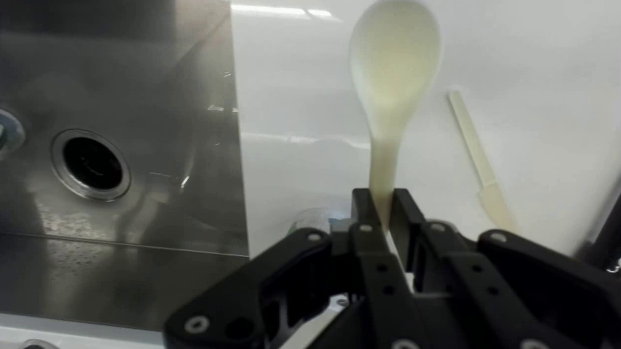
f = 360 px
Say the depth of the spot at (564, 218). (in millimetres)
292 millimetres.

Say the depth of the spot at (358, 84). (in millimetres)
155 millimetres.

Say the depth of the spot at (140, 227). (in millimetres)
554 millimetres.

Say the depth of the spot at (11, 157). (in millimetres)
523 millimetres.

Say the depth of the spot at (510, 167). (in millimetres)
274 millimetres.

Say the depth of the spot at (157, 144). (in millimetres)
486 millimetres.

